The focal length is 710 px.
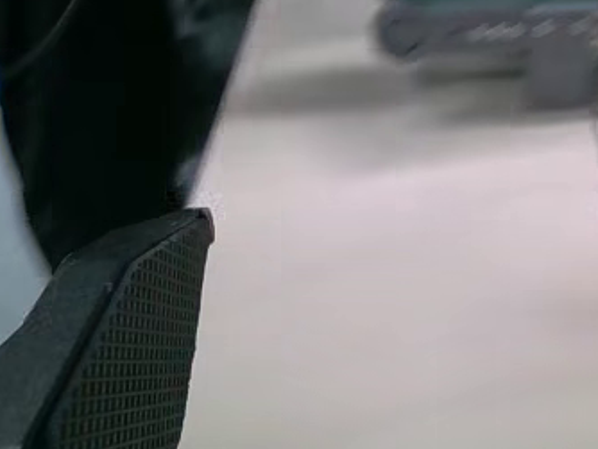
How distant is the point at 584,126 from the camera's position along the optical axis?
42.4 centimetres

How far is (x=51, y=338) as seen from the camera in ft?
0.226

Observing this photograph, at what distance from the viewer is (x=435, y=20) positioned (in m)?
0.414

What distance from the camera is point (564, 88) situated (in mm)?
440

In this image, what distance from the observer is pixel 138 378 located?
7.6cm

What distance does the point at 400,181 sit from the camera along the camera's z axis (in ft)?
1.338

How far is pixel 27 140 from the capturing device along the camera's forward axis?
0.885 meters

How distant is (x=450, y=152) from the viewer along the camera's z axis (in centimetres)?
42.3
